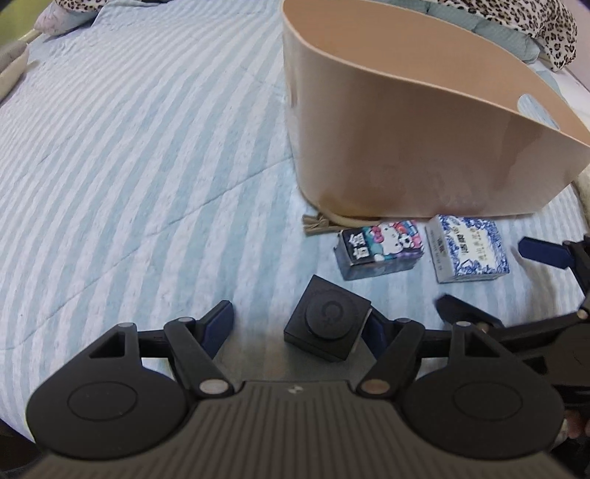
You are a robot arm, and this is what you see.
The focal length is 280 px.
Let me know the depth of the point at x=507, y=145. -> 113 millimeters.
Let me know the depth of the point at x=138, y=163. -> 195 millimeters.
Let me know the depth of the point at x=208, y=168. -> 199 millimeters.
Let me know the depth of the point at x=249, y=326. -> 150 millimeters.
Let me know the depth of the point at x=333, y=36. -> 219 millimeters.
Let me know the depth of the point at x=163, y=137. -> 210 millimeters.
